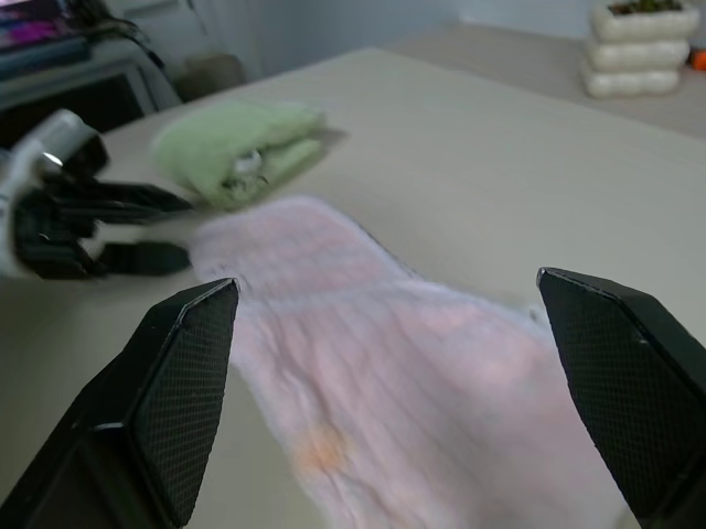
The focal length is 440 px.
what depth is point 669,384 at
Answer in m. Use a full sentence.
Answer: The z-distance from the camera to point 669,384 is 0.062 m.
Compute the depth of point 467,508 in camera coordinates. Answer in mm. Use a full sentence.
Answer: Point 467,508 appears at a camera distance of 179 mm.
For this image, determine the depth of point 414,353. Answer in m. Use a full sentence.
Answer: In camera coordinates, point 414,353 has a depth of 0.244 m.
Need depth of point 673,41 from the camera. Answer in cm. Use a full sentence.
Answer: Point 673,41 lies at roughly 43.5 cm from the camera.
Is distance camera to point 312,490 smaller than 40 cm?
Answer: yes
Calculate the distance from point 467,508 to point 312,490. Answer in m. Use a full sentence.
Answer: The segment joining point 467,508 and point 312,490 has a length of 0.068 m.
